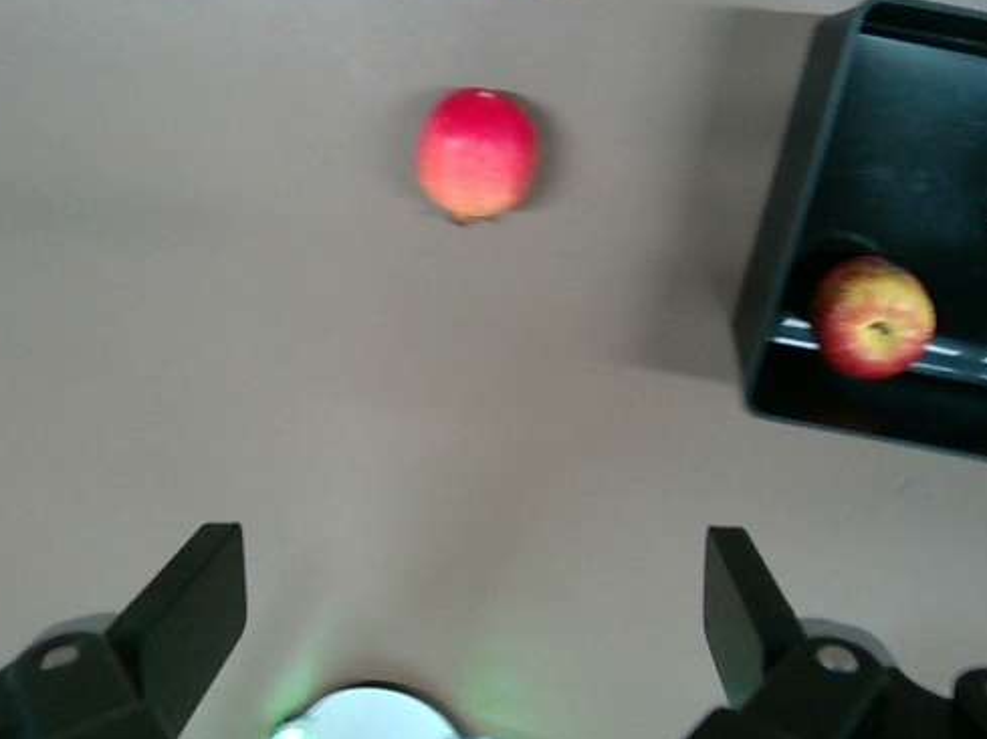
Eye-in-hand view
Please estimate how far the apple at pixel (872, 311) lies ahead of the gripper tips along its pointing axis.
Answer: For the fingertips to be even with the apple at pixel (872, 311), the arm must advance 31.3 cm.
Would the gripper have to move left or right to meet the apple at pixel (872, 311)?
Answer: Aligning the TCP with the apple at pixel (872, 311) requires a shift to the right.
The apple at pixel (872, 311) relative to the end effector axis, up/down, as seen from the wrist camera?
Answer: In the gripper frame, the apple at pixel (872, 311)'s up/down displacement from the approach line is 1.0 cm up.
